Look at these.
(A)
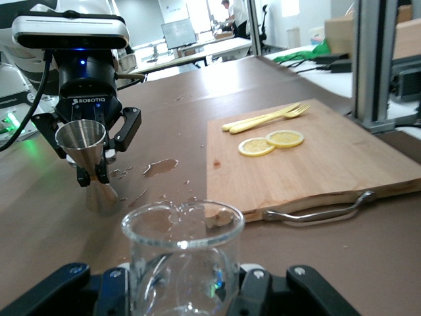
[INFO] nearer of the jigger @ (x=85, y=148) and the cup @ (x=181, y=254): the cup
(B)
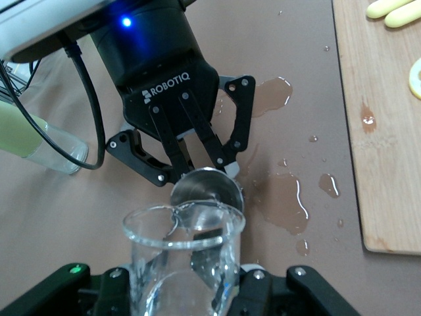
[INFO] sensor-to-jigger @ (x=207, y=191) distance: 7.2 in
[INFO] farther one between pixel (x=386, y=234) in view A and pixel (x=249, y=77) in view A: pixel (x=249, y=77) in view A
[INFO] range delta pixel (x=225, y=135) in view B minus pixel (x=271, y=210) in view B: 2.8 in
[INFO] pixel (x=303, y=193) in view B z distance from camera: 10.3 in
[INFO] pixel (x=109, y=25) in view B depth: 6.7 in
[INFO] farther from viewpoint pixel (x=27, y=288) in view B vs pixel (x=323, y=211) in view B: pixel (x=27, y=288) in view B
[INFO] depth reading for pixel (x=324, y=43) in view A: 42.6 in
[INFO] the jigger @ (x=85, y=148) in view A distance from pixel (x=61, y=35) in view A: 4.7 in
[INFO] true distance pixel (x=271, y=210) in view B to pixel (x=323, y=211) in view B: 2.0 in
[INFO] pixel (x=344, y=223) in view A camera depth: 9.8 in
